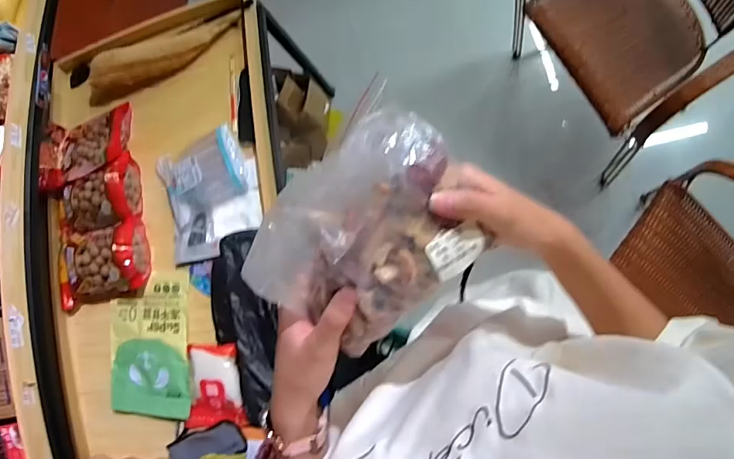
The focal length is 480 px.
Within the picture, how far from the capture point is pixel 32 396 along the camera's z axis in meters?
0.58

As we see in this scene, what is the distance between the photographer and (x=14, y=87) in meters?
0.65

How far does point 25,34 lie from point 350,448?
2.919ft

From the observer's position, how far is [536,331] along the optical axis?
1.418 feet

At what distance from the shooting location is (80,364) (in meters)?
0.99

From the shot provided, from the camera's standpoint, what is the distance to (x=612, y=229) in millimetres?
1318

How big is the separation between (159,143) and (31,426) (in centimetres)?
73.3

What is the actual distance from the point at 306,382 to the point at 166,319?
737mm

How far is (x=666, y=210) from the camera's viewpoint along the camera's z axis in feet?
3.06

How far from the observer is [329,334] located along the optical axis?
33.6 cm

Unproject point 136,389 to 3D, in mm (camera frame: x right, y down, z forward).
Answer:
(-530, 369, 957)

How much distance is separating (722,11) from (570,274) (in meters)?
0.96

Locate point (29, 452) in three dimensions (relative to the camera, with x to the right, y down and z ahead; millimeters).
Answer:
(-530, 355, 545)

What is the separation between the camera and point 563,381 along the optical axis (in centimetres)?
26.0

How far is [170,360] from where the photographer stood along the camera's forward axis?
948mm

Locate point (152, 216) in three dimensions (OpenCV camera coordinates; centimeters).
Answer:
(-49.8, -3.0, 102.5)

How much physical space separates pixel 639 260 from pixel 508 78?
79.3 cm
